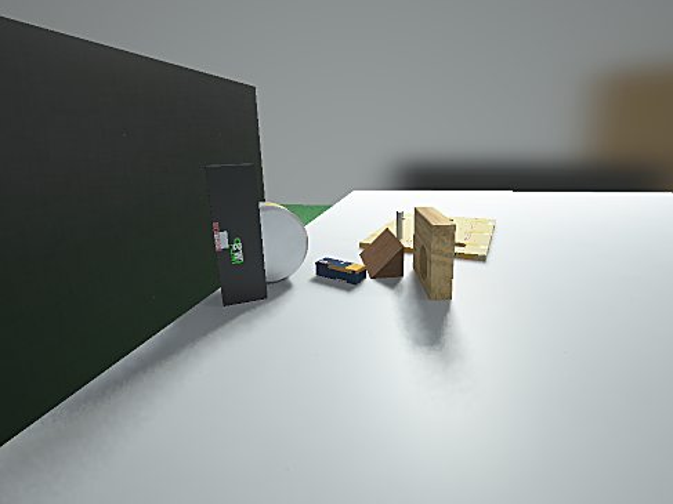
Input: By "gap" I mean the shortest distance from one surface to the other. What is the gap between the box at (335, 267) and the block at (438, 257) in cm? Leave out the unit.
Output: 5.7
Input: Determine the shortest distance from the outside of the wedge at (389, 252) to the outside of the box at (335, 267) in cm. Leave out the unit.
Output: 0.5
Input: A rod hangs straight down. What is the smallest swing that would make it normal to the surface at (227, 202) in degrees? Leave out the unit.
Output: 90
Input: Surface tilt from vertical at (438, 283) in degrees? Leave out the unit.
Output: 0
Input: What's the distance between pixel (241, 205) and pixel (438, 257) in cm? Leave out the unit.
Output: 18.5
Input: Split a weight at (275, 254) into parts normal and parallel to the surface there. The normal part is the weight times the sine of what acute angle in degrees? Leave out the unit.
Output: 0
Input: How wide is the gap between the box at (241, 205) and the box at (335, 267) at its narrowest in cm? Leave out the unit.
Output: 6.6
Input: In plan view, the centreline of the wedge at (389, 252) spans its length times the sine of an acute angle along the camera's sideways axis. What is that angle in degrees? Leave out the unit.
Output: 4
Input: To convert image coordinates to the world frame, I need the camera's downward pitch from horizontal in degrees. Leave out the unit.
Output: 18
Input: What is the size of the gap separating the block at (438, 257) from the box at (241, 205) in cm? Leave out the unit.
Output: 15.6
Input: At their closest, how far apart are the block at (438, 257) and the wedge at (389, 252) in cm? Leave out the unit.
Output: 1.5
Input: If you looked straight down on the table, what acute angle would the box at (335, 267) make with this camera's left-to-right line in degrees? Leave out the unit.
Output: 37
